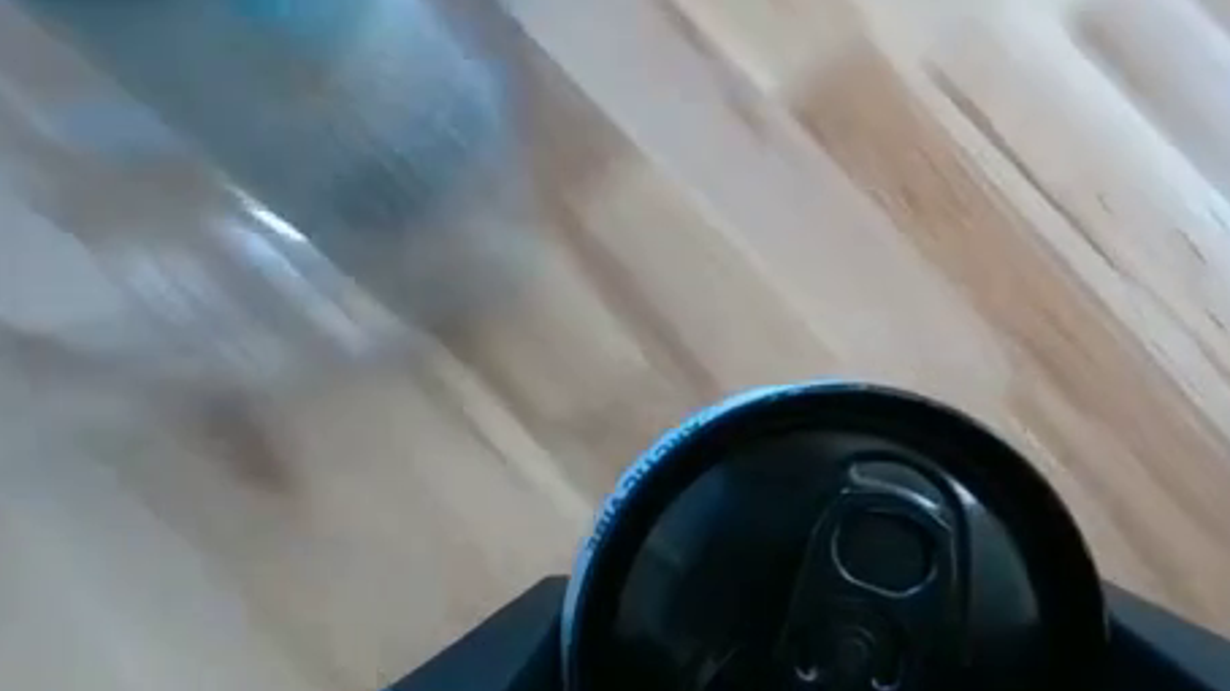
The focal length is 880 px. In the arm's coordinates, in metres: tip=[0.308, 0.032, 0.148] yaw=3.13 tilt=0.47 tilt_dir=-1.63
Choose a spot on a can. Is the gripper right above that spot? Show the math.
Can: at (833, 659)
Where the gripper would land: (825, 610)
Error right in the picture ≈ -0.002 m
Error up in the picture ≈ -0.004 m
Picture right, in the arm's axes = (cos(yaw), sin(yaw)) = (cos(3.13), sin(3.13)) = (-1.000, 0.012)
Picture up, in the arm's axes = (-sin(yaw), cos(yaw)) = (-0.012, -1.000)
Move = error right × picture right + error up × picture up = -0.002 × (-1.000, 0.012) + (-0.004) × (-0.012, -1.000) = (0.002, 0.004) m
Target = tip + move = (0.308, 0.032) + (0.002, 0.004) = (0.310, 0.036) m
Length of the move = √(0.002² + 0.004²) = 0.004 m
Lined up (within 0.02 m)? 0.004 < 0.02, so yes
